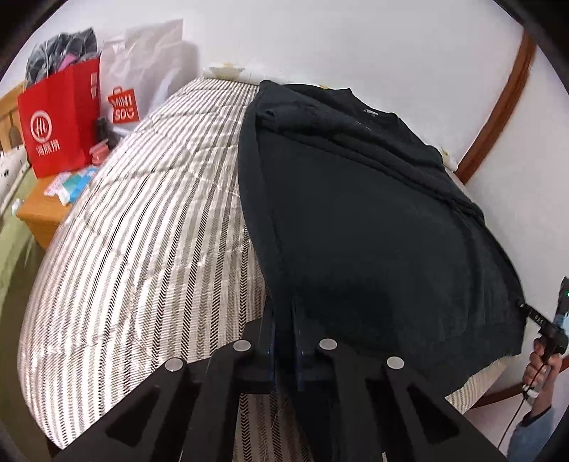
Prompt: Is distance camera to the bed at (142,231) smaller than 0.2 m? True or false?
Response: true

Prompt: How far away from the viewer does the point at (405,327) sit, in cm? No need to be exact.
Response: It's 14 cm away.

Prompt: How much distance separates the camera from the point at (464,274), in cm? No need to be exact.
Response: That's 20 cm.

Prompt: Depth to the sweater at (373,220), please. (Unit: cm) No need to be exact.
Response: Maybe 20 cm.

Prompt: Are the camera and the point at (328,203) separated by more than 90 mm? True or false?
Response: true

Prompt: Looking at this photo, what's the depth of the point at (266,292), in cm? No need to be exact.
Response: About 13 cm.

